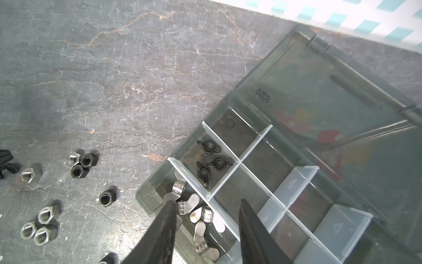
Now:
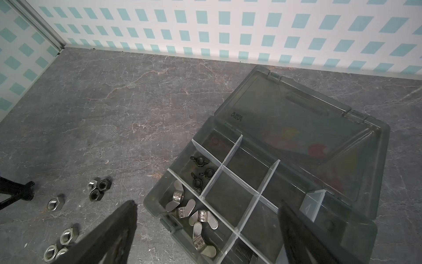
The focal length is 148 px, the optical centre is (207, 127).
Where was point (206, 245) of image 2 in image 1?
[208, 247]
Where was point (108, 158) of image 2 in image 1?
[94, 127]
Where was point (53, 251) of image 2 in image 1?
[30, 229]
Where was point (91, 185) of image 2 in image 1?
[74, 158]
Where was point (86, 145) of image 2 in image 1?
[65, 106]
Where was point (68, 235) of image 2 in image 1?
[48, 214]
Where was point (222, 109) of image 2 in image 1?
[244, 82]
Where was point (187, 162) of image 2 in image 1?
[193, 145]
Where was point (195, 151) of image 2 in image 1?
[204, 134]
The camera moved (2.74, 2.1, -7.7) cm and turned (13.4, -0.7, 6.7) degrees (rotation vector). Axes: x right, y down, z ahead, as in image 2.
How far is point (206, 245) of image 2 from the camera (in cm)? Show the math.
In image 1: (208, 247)
Lens distortion: small, but non-square pixels can throw off triangulation
Depth ≈ 24.2 cm
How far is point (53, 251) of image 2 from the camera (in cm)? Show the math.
In image 1: (30, 229)
Lens distortion: small, but non-square pixels can throw off triangulation
Depth ≈ 27.4 cm
